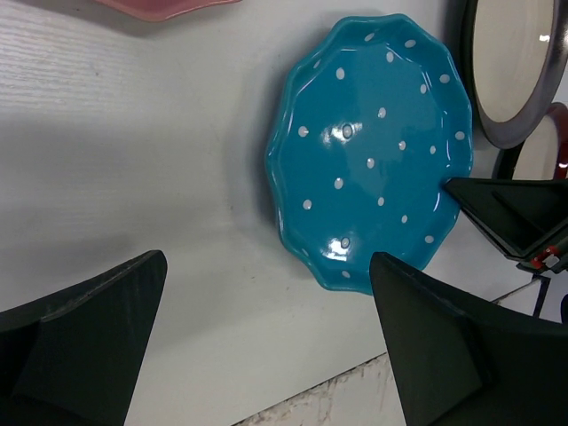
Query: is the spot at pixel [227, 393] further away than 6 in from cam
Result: yes
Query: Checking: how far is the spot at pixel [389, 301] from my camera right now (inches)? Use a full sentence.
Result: The spot at pixel [389, 301] sits 4.9 in from the camera.
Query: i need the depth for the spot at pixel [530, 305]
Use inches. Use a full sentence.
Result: Relative to the camera, the spot at pixel [530, 305] sits at a depth of 25.6 in.
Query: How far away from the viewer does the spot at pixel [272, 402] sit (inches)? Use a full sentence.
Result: The spot at pixel [272, 402] sits 11.2 in from the camera.
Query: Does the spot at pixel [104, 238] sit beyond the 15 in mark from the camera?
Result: no
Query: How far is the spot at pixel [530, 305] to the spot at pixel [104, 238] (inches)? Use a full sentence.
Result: The distance of the spot at pixel [530, 305] from the spot at pixel [104, 238] is about 29.6 in.
